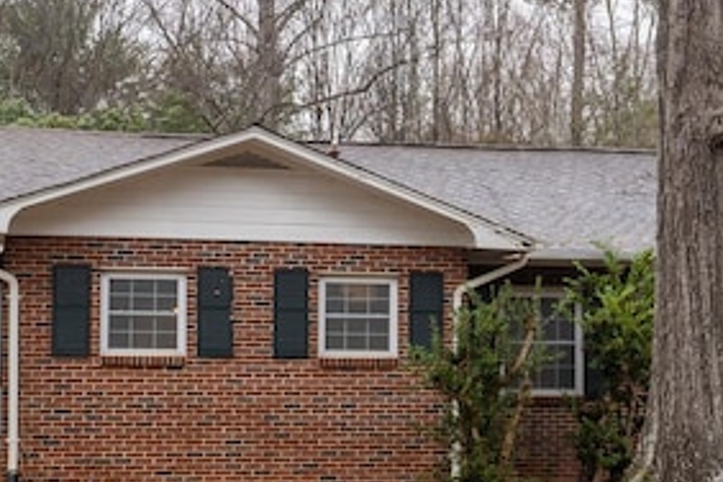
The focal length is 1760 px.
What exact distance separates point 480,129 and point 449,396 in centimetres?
1834

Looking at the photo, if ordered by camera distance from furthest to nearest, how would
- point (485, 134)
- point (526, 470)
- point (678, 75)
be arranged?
point (485, 134), point (526, 470), point (678, 75)

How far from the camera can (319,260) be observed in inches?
655

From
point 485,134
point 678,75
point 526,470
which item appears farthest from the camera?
point 485,134

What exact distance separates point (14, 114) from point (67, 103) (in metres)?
5.63

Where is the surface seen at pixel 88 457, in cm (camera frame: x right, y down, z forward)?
(-248, 197, 1606)

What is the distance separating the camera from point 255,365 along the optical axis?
650 inches

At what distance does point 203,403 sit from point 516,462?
363cm

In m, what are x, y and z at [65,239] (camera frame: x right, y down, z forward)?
(-2.70, -0.01, 16.13)

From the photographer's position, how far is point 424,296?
16834 millimetres

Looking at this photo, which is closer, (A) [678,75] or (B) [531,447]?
(A) [678,75]

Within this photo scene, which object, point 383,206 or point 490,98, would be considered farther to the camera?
point 490,98

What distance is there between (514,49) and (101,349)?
1938 cm

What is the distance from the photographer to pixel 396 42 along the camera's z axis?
34136mm

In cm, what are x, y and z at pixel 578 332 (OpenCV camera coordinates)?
(229, 96, 1855)

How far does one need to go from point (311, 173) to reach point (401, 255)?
3.87 ft

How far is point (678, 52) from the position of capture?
14724 mm

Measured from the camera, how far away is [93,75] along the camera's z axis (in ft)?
115

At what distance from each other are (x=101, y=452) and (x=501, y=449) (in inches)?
148

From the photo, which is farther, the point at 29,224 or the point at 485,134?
the point at 485,134

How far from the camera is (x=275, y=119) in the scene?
31.7m

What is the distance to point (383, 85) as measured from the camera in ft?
112

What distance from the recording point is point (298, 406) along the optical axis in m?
16.6
